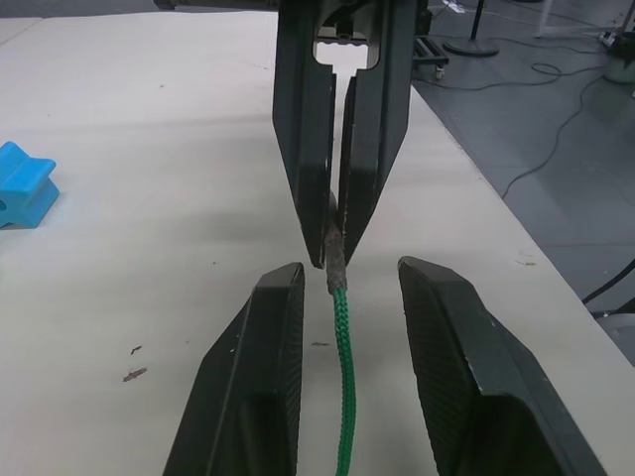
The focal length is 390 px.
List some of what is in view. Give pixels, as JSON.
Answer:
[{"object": "lace", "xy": [342, 338]}]

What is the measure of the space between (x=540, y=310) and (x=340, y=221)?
9.5 cm

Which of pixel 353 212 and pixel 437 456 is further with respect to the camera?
pixel 353 212

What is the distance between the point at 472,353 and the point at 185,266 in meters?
0.129

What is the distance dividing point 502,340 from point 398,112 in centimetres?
6.1

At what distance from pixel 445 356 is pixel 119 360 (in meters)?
0.112

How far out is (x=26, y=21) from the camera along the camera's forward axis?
19.39 inches

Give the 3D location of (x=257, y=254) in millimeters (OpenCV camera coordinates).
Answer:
(-25, 7, 168)

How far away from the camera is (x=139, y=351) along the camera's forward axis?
0.439ft

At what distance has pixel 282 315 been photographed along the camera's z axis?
0.236 ft

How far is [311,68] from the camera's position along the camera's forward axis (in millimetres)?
98

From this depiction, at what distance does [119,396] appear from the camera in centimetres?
12.2

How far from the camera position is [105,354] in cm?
13.3

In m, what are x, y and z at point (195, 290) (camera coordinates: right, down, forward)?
(-0.047, 0.021, 0.154)

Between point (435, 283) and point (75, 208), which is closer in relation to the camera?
point (435, 283)

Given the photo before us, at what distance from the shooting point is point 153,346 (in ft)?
0.443

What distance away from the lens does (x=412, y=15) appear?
0.323 ft

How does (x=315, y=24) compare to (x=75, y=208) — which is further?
(x=75, y=208)
